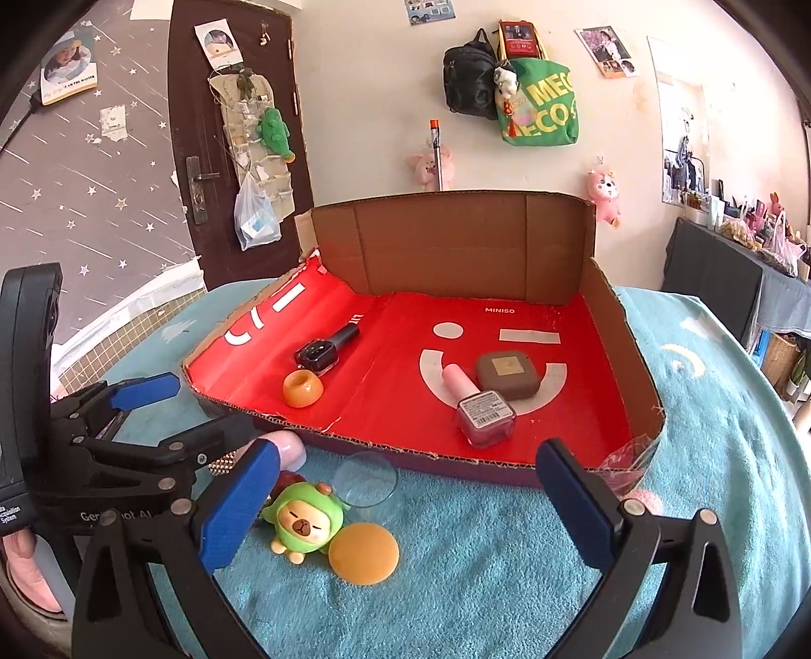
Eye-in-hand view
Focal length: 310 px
Would a hand coming straight in from the left edge of the frame pass the green toy seen at (274, 134)'s horizontal position before reaching the nail polish bottle seen at (485, 419)'s?

yes

To turn away from the green toy seen at (274, 134), should the wrist camera pan right or left?

right

Would a student be correct in claiming the camera is closer to the orange disc seen at (364, 554) than to the green toy seen at (274, 134)?

yes

